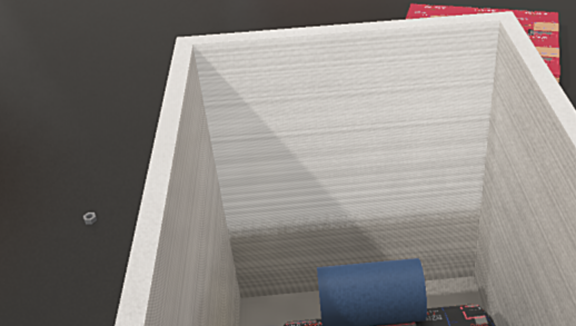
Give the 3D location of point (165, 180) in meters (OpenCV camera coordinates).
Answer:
(-0.053, 0.008, 0.311)

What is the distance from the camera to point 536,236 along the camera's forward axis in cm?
37.2

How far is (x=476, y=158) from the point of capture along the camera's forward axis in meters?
0.47

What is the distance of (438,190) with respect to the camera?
48.3 cm

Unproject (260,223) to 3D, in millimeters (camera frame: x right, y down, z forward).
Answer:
(-19, 42, 497)

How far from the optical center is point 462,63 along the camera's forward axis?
42.2cm

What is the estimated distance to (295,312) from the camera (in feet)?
1.73

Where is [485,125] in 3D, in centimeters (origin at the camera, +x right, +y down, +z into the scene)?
(12.9, -2.5, 45.0)

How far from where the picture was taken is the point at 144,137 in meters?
0.73

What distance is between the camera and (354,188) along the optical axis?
480 millimetres

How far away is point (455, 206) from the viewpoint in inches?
19.39

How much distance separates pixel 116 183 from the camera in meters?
0.68
